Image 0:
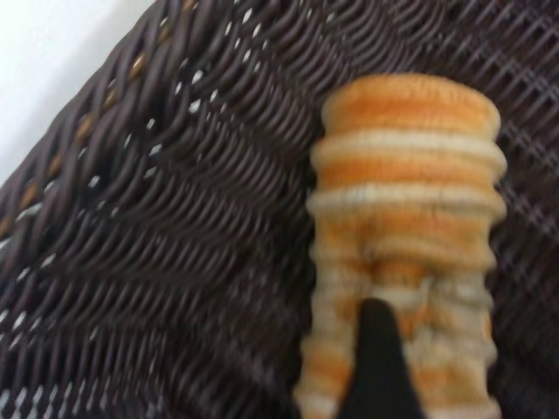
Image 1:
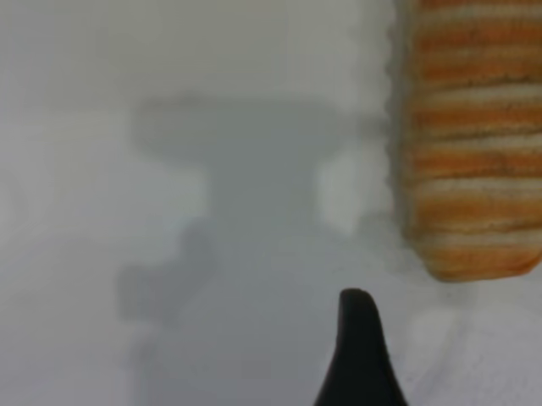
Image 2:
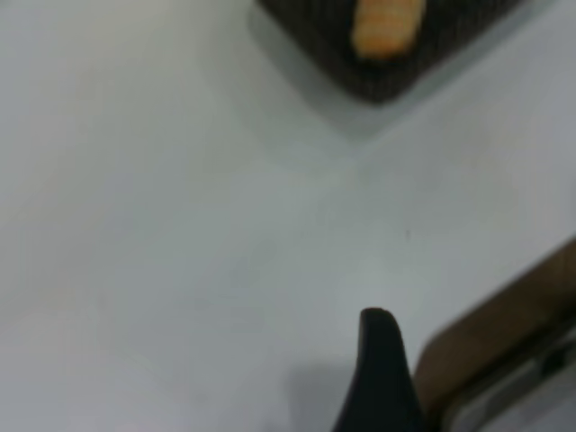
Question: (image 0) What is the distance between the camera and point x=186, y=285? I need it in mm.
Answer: 229 millimetres.

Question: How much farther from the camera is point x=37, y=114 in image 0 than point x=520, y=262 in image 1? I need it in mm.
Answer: 33 millimetres.

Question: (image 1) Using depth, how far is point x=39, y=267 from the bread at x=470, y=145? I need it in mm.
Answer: 192 millimetres.

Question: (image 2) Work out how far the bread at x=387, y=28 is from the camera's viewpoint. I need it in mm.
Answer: 456 millimetres.

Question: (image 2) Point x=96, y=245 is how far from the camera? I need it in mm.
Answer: 536 millimetres.

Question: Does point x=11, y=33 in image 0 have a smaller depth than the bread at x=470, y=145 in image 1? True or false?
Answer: False.

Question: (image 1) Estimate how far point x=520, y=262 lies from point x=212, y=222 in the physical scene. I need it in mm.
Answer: 131 millimetres.

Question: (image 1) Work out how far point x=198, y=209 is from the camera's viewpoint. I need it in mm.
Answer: 237 millimetres.

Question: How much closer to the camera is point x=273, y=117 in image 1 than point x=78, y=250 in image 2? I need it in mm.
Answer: 299 millimetres.

